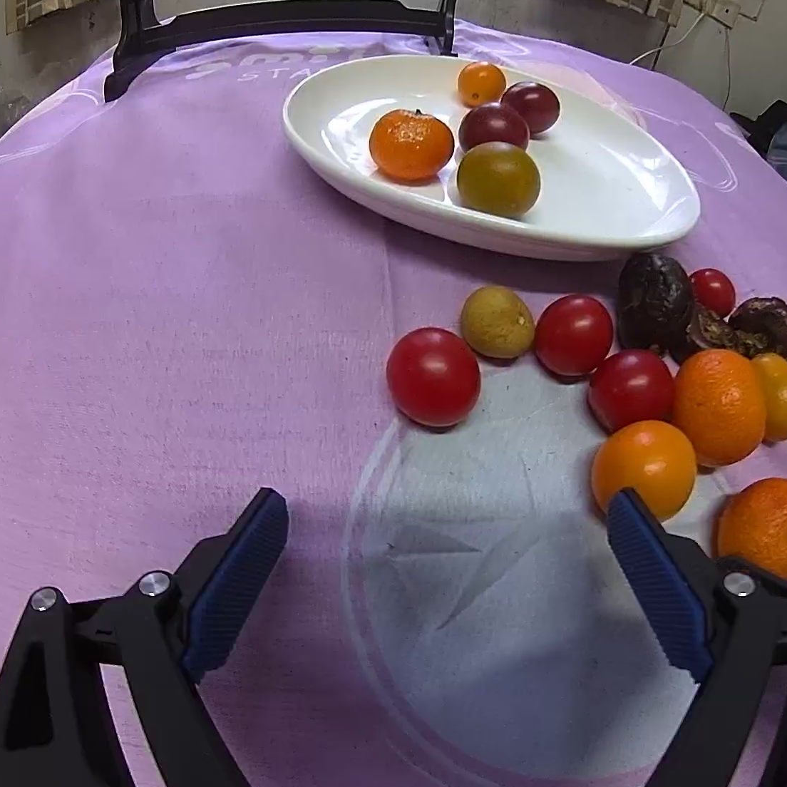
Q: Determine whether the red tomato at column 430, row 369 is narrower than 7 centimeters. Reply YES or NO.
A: YES
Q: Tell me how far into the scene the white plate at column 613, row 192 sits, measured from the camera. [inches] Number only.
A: 9.9
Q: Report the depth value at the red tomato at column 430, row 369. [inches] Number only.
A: 5.2
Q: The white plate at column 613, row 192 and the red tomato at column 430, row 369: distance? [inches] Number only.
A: 8.0
